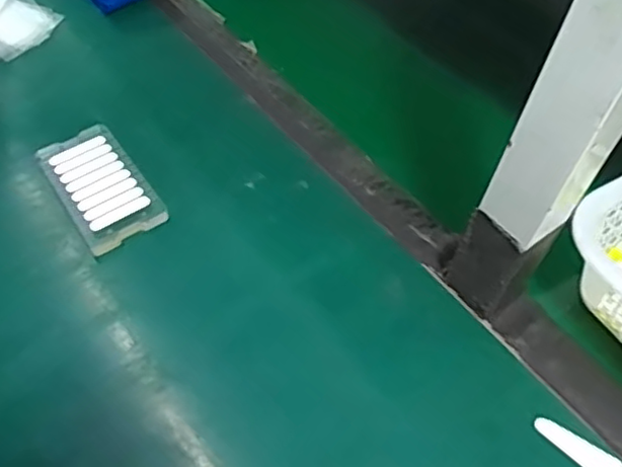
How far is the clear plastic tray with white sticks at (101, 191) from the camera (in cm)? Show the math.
Edge pixels: (72, 137), (132, 236)
Actual span ≈ 9.8 cm
Span in pixels = √((132 - 72)² + (236 - 137)²) = 116 px
Focal length ≈ 650 px
Distance from the camera = focal length × actual span / span in pixels = 650 × 9.8 / 116 = 54.9 cm
